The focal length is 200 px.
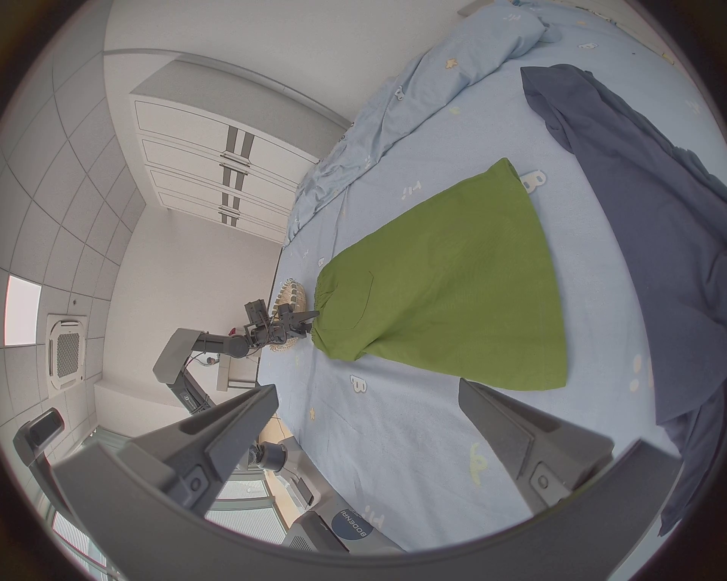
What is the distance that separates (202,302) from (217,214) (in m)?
1.72

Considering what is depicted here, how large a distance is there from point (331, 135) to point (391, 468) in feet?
5.90

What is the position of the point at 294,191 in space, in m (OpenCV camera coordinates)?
(-0.567, -0.835, 1.496)

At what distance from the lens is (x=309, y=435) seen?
45.6 cm

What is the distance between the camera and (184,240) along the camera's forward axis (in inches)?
102.13

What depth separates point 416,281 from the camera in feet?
0.83

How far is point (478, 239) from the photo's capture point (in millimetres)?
212

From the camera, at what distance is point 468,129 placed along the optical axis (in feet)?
0.91

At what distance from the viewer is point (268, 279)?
11.344ft

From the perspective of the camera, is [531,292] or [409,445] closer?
[531,292]

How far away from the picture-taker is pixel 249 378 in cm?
301.6

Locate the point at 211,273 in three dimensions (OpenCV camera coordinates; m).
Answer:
(-2.581, -0.304, 2.836)

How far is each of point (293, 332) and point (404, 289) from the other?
33.9 cm

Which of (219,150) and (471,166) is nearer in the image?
(471,166)

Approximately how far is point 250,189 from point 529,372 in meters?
2.00

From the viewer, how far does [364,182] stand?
564 millimetres

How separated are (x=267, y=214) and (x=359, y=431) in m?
2.10

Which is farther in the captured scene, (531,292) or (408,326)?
(408,326)

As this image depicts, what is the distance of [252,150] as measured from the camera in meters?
1.07

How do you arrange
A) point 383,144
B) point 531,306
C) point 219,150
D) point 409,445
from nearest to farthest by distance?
1. point 531,306
2. point 409,445
3. point 383,144
4. point 219,150

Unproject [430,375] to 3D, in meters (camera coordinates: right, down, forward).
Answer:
(0.094, 0.115, 0.247)

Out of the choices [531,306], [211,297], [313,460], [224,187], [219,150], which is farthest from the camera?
[211,297]

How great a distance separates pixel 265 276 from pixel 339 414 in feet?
11.63
